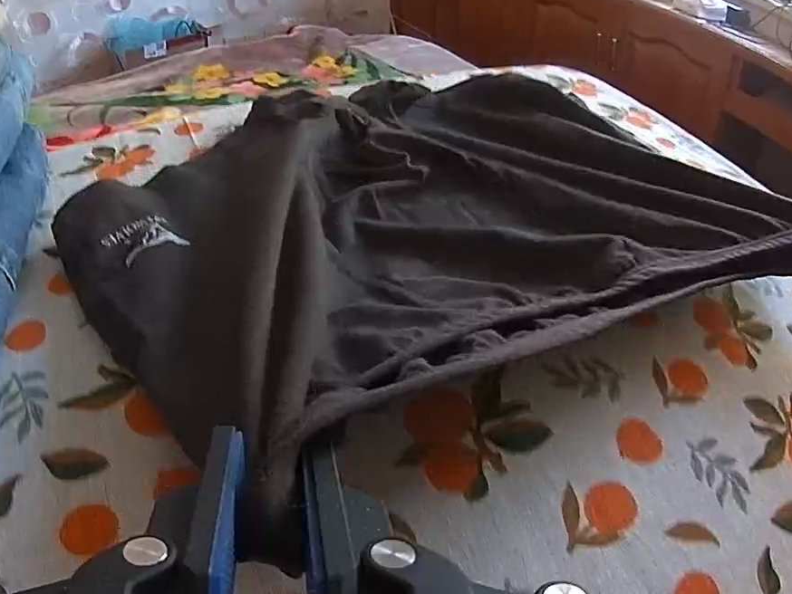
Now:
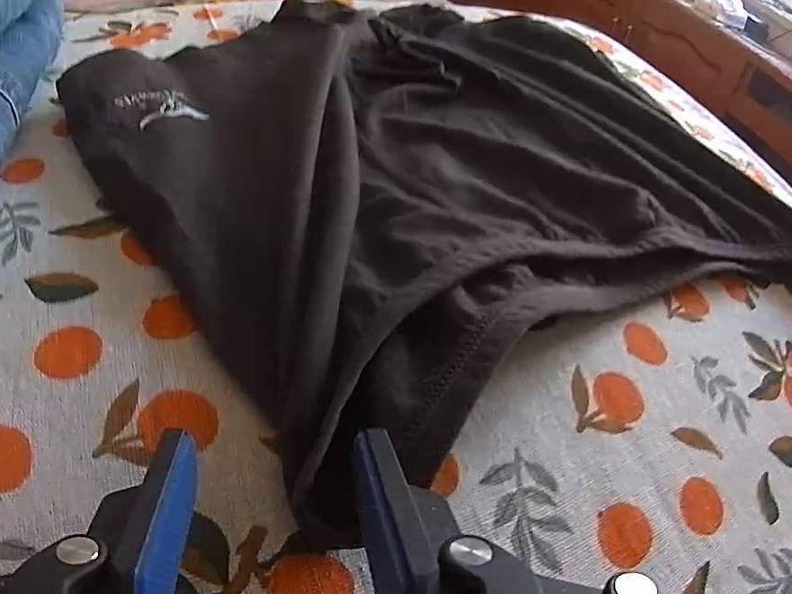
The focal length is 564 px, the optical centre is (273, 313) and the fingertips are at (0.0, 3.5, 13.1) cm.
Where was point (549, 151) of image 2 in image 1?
[520, 227]
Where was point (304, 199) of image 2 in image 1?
[264, 336]
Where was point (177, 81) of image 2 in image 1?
[158, 205]
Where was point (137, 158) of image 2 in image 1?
[126, 303]
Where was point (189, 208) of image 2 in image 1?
[170, 349]
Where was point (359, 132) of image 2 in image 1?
[327, 240]
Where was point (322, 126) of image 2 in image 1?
[281, 250]
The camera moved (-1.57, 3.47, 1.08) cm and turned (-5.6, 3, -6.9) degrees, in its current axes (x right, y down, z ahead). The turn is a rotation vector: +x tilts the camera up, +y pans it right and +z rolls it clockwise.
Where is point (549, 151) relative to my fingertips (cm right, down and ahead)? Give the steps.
In image 1: (520, 227)
Lens distortion: too large to triangulate
Depth by eye ≈ 23.0 cm
Right of the camera ≈ 12.7 cm
Down from the camera ≈ -7.5 cm
Offset = (right, down, depth) − fingertips = (12.7, -7.5, 23.0) − (0.0, 3.5, 13.1) = (12.7, -11.0, 9.9) cm
Would the fingertips close on that exact spot? no
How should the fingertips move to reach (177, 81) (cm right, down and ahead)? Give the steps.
In image 1: (158, 205)
Lens distortion: too large to triangulate
Depth by eye ≈ 23.9 cm
Right of the camera ≈ -4.4 cm
Down from the camera ≈ -10.6 cm
Offset = (right, down, depth) − fingertips = (-4.4, -10.6, 23.9) − (0.0, 3.5, 13.1) = (-4.4, -14.1, 10.8) cm
Would the fingertips close on that exact spot? no
